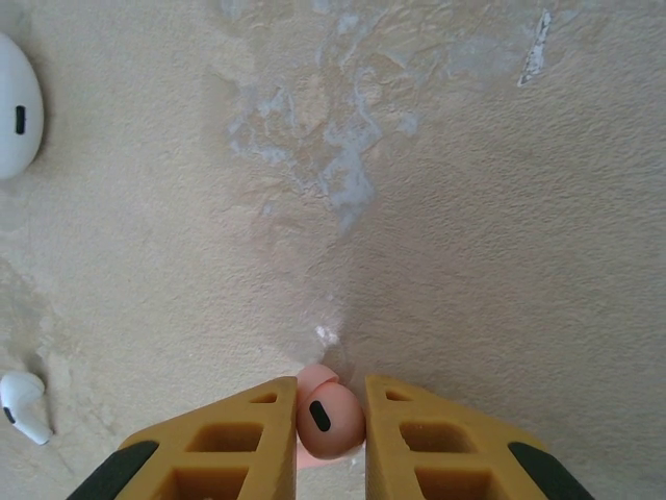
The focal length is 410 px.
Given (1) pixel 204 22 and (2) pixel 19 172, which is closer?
(1) pixel 204 22

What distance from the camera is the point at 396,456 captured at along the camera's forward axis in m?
0.06

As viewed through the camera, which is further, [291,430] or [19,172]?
[19,172]

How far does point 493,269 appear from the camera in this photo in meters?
0.08

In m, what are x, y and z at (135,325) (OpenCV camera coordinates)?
(-0.064, 0.026, 0.135)

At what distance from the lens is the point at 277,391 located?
0.08 metres

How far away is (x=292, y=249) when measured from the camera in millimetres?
102

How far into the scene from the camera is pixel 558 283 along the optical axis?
77mm

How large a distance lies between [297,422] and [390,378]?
0.02 m

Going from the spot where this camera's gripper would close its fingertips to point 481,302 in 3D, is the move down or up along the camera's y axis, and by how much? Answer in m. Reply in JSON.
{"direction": "up", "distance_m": 0.023}

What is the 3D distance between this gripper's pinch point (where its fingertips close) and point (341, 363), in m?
0.009

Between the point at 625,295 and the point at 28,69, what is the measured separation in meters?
0.17

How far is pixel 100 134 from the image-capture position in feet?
0.41

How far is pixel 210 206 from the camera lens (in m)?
0.11

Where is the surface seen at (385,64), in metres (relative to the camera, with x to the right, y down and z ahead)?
(0.011, -0.038, 0.084)

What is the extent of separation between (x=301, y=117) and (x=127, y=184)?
6.4 cm

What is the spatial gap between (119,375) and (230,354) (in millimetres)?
55

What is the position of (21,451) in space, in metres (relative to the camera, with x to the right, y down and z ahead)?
(-0.142, 0.094, 0.187)

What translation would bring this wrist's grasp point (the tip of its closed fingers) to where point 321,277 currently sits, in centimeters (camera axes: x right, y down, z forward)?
(-0.3, -2.7, 0.6)

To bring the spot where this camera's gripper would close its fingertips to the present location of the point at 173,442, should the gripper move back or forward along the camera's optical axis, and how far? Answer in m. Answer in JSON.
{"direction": "back", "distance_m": 0.030}

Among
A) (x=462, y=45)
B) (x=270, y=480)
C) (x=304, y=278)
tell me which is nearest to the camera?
(x=270, y=480)

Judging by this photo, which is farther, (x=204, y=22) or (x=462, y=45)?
(x=204, y=22)

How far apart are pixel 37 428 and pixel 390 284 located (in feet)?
0.54

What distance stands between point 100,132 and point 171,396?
0.09 meters

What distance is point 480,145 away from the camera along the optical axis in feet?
0.26

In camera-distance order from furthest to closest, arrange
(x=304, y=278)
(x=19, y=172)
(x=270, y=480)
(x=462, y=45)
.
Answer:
1. (x=19, y=172)
2. (x=304, y=278)
3. (x=462, y=45)
4. (x=270, y=480)

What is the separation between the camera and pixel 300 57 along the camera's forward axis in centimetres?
9.2
